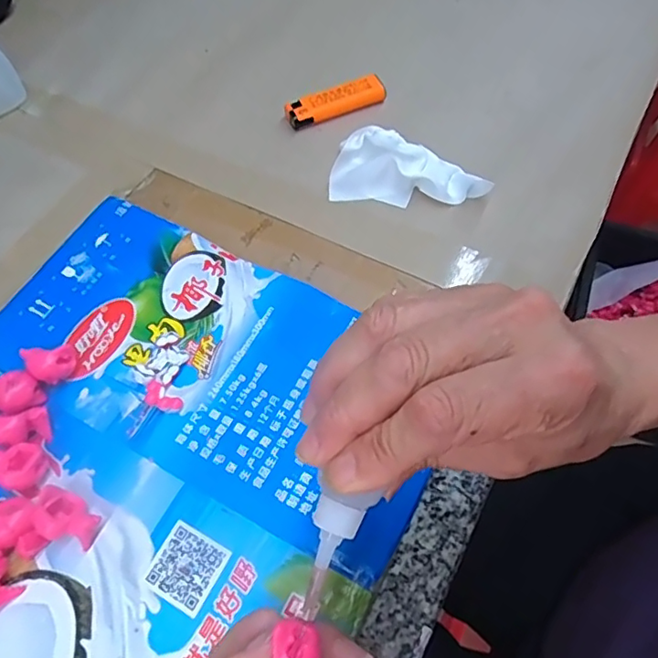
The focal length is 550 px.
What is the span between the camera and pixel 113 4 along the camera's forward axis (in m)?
0.511

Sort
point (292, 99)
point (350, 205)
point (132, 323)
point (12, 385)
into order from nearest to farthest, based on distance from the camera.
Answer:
point (12, 385) < point (132, 323) < point (350, 205) < point (292, 99)

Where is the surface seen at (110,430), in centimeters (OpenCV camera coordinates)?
(-12.9, 6.0, 32.4)

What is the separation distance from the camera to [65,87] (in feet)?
1.543

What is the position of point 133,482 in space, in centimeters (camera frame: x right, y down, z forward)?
(-10.9, 8.6, 30.9)

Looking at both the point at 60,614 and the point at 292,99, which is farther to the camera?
the point at 292,99

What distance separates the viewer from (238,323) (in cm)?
35.5

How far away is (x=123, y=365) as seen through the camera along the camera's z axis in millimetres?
342

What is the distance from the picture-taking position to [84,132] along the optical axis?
447 mm

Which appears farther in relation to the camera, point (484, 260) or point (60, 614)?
point (484, 260)

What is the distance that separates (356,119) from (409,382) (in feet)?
1.055

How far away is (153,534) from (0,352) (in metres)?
0.156

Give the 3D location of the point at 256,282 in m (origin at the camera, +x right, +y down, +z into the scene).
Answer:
(-0.049, -0.031, 0.368)

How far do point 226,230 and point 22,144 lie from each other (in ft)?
0.642

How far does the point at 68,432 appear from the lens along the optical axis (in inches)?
12.74

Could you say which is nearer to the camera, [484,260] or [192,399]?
[192,399]

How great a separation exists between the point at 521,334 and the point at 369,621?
0.612 feet

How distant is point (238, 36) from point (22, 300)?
1.001 ft

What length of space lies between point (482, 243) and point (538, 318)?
0.212 meters

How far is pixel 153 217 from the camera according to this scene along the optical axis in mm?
398

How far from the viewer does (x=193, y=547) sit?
0.292 meters

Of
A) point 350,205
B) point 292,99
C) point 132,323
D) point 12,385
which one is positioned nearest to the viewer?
point 12,385

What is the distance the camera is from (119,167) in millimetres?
429
